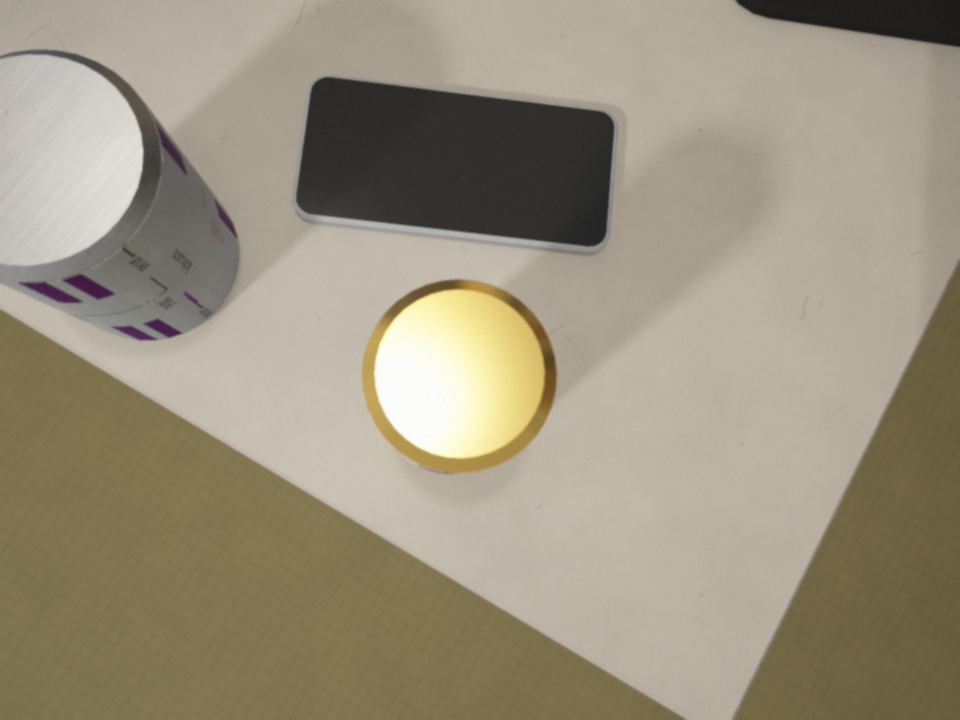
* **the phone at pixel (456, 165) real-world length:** 140 millimeters.
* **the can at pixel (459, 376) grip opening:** 52 millimeters.
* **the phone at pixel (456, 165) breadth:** 68 millimeters.
